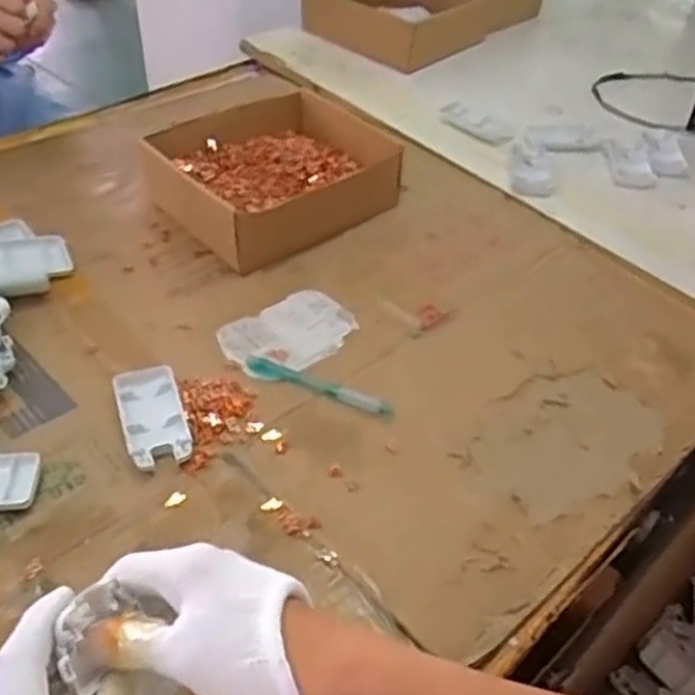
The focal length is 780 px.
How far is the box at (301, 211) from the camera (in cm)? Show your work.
Edges: (169, 215), (389, 135)
True size ≈ 24.9 cm
Apparent size = √((389 - 169)² + (215 - 135)²) = 234 px
Depth = focal length · true size / apparent size = 780 · 24.9 / 234 = 83.0 cm
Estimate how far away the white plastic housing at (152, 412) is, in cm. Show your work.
Edges: (126, 372), (151, 471)
True size ≈ 7.9 cm
Apparent size = √((151 - 126)² + (471 - 372)²) = 102 px
Depth = focal length · true size / apparent size = 780 · 7.9 / 102 = 60.4 cm
